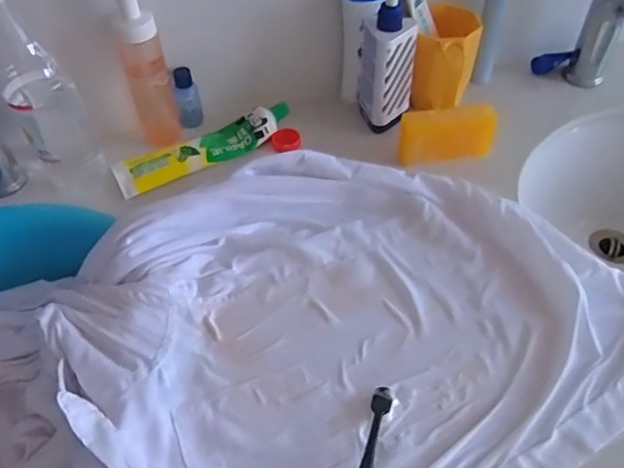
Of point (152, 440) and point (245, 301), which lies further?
point (245, 301)

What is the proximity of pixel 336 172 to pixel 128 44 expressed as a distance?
9.79 inches

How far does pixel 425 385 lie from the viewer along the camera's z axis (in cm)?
44.9

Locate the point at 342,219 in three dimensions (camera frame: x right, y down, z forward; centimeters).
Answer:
(3.1, -1.4, 56.2)

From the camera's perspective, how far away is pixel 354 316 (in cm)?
49.0

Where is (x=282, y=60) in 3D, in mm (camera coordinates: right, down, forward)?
(-36, -213, 684)

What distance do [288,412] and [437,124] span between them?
1.084 feet

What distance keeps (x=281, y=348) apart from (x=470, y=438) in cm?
16.6

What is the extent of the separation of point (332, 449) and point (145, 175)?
1.174 feet

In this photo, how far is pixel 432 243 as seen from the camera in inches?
21.35

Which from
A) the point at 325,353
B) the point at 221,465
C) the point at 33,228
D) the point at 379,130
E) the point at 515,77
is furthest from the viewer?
the point at 515,77

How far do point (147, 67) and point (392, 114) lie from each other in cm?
27.8

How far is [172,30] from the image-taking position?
66.9 cm

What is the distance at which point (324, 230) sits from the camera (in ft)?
1.818

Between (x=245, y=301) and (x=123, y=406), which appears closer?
(x=123, y=406)

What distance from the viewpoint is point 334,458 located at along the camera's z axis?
411 millimetres

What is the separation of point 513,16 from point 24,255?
64.1cm

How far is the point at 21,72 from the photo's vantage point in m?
0.557

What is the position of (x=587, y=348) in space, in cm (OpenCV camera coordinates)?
(22.6, 9.4, 45.5)

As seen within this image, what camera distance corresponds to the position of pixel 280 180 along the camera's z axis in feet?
1.859

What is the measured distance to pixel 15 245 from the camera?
0.587 m

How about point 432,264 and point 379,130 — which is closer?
point 432,264

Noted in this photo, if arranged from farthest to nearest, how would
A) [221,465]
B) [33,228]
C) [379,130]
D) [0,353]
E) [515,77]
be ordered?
[515,77]
[379,130]
[33,228]
[0,353]
[221,465]
